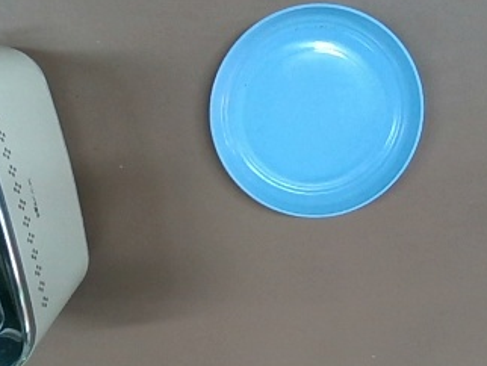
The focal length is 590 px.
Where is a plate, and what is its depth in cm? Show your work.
Pixel: (316, 99)
Opposite edges: (316, 3), (316, 217)
Size in pixels = 217 - 3 = 214 px
Real size ≈ 19.9 cm
Depth = focal length * real size / size in pixels = 590 * 19.9 / 214 = 54.9 cm
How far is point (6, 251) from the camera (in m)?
0.410
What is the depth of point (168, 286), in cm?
60.9
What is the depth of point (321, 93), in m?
0.554
